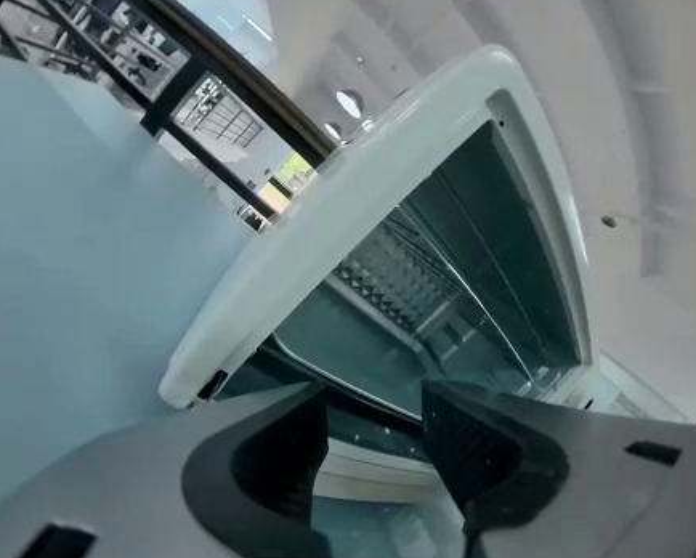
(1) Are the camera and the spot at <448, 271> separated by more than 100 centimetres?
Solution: No
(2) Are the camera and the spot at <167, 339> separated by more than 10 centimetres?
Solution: Yes
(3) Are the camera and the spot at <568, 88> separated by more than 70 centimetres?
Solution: Yes
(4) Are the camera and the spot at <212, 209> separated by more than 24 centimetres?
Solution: Yes
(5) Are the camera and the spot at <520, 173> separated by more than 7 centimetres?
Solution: Yes
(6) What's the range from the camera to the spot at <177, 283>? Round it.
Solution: The spot at <177, 283> sits about 0.22 metres away.
